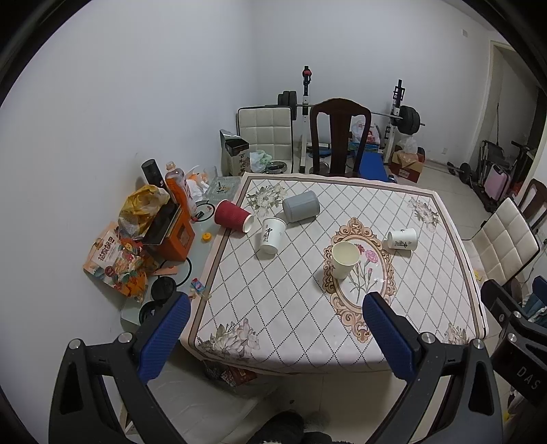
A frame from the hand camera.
**To close the gap between the cream paper cup at x=344, y=260 and the red cup at x=234, y=216 by moving only the cream paper cup at x=344, y=260, which way should the arm slide it in the image, right or left?**
left

**Of the red cup at x=234, y=216 or the white printed cup at x=402, y=239, which would a left-moving sweep hit last?**
the red cup

**Which way would a fan aimed from the grey cup at x=301, y=207 at the white printed cup at x=402, y=239 push the air, left or right as seen by the camera?**
right

